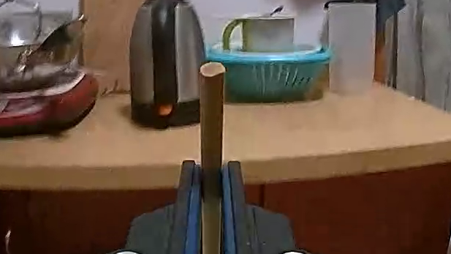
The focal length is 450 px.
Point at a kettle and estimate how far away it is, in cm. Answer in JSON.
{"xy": [165, 33], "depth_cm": 73.9}
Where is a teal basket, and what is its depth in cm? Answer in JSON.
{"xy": [254, 76], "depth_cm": 92.1}
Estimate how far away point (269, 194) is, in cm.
64.7
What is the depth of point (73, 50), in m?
0.890
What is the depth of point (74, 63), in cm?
100.4
